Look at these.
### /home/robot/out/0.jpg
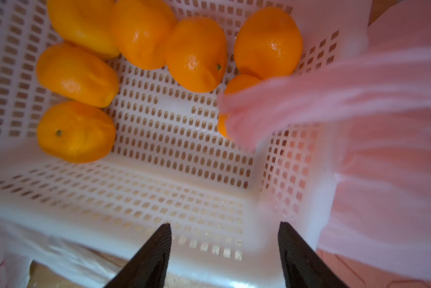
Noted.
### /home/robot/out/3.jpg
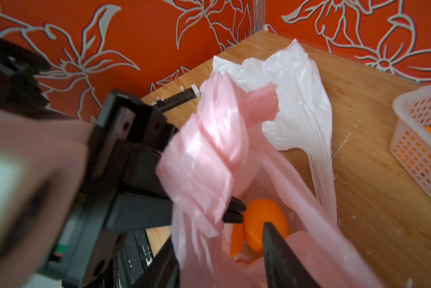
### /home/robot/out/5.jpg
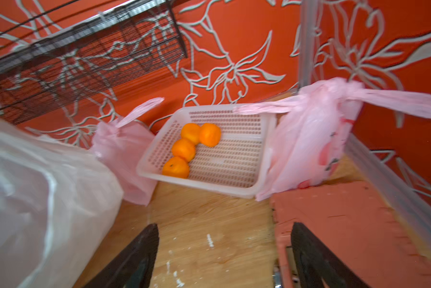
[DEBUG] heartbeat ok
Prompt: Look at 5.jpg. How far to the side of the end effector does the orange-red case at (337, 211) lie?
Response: right by 0.20 meters

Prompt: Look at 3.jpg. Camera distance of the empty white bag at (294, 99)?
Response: 0.39 meters

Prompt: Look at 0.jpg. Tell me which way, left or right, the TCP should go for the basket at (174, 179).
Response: left

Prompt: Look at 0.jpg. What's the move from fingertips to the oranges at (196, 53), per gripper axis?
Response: left by 0.03 meters, up by 0.09 meters, forward by 0.12 meters

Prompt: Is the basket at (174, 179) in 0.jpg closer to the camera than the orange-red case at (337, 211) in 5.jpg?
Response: yep

